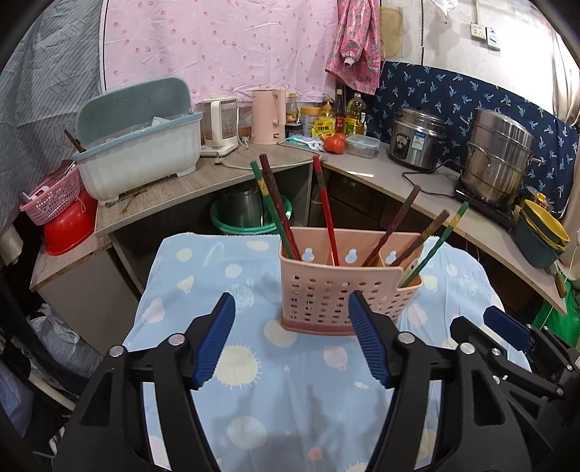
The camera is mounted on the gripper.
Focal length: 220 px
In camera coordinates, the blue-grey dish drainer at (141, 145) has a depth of 45.9 centimeters.
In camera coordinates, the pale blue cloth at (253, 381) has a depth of 24.8 centimeters.
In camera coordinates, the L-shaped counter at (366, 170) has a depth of 77.9 centimeters.
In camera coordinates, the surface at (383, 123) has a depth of 114.4 centimeters.
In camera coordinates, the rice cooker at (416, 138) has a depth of 75.4 centimeters.
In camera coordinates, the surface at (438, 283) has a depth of 36.0 centimeters.
